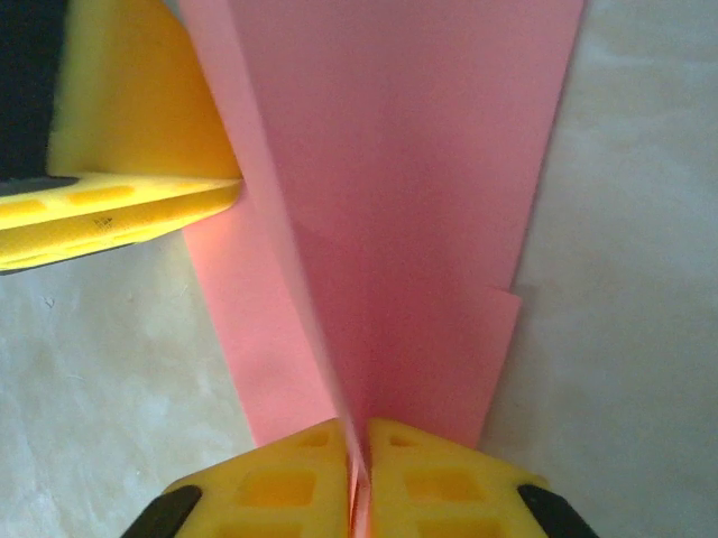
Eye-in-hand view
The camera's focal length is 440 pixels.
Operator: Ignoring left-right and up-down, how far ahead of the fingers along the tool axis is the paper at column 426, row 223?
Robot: 1.8 cm
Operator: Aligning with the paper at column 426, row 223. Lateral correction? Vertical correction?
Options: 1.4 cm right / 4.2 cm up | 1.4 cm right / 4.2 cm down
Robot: 1.4 cm right / 4.2 cm up
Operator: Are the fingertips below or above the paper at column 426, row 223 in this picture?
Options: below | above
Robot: below
